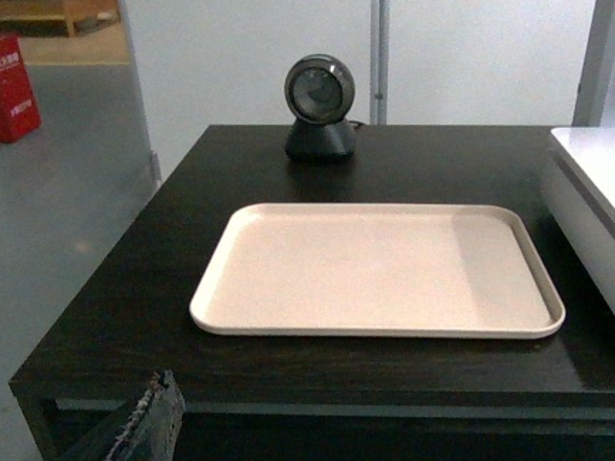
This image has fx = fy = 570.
Prompt: how far sideways is the matt beige tray from the tool tip
[a] left by 6.3 centimetres [b] right by 6.3 centimetres
Response: a

Prompt: Ignoring left-right and up-down, how far ahead of the fingers along the gripper's axis is the matt beige tray?
[a] 37.9 centimetres [b] 22.3 centimetres
Response: a

